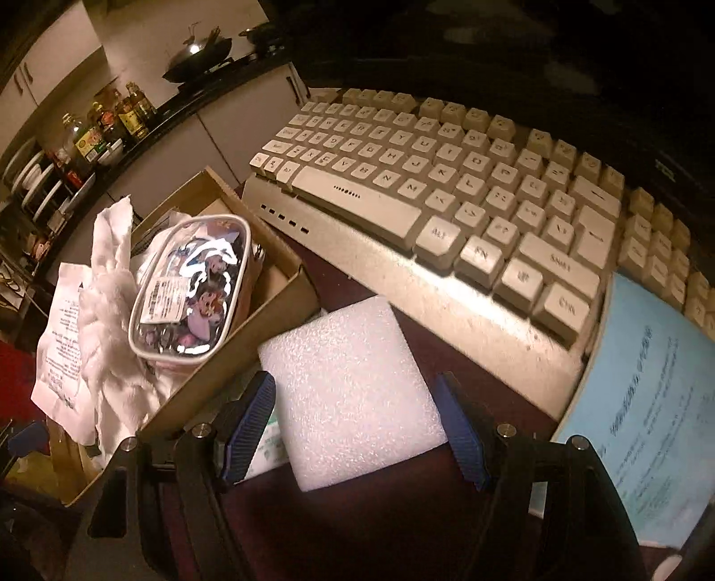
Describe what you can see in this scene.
A gripper is positioned around a white foam block on a dark table, next to a pale keyboard and a blue sheet with writing on it. To the left is an open cardboard box holding a clear-topped case and some white material. A kitchen counter with bottles, dishes and a wok is in the background.
what is distance between the cardboard box at (250, 322) and the white keyboard at (447, 179)
In cm, please. Use a full sentence.
A straight line from the cardboard box at (250, 322) to the white keyboard at (447, 179) would be 13.9 cm long.
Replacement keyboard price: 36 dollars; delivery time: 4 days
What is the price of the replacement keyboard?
The replacement keyboard costs 36 dollars.
Say the depth of point (472, 236). In cm, please. Use a full sentence.
Relative to the camera, point (472, 236) sits at a depth of 13.2 cm.
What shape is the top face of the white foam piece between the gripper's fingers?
Roughly square
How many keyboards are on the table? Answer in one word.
One
